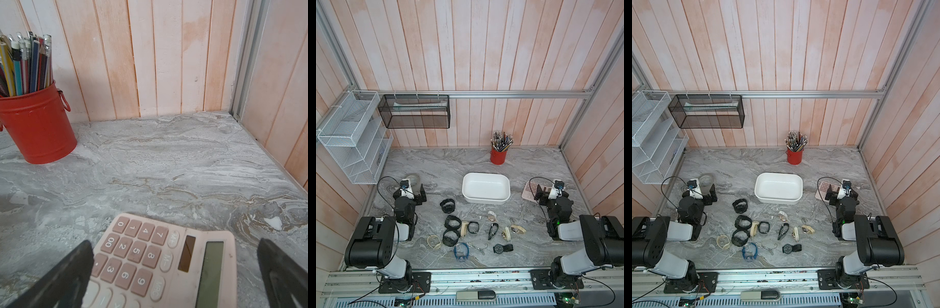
**Tell me how far the end effector's fingertips are from the pink calculator located at x=168, y=261. In inches, please. A rough figure will do. Number only.**
3

